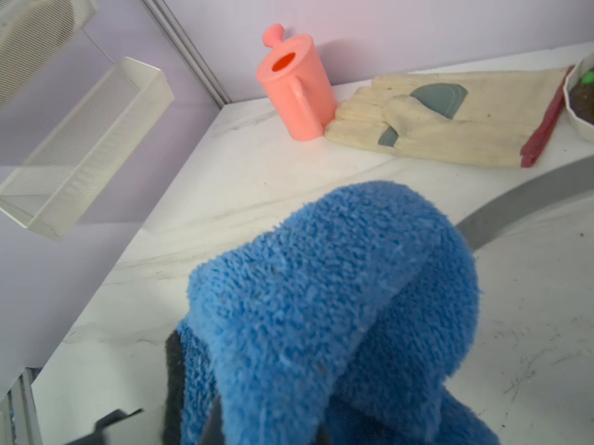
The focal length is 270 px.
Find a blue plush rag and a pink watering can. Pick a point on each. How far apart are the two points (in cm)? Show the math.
Blue plush rag: pixel (283, 298), depth: about 6.3 cm
Pink watering can: pixel (291, 72), depth: about 37.6 cm
Difference across the image: about 20.1 cm
Depth difference = 37.6 - 6.3 = 31.3 cm
Total distance = sqrt(difference across the image^2 + depth difference^2) = sqrt(20.1^2 + 31.3^2) = 37.2 cm
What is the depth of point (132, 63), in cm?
52.3
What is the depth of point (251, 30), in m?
0.55
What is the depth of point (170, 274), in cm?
47.2
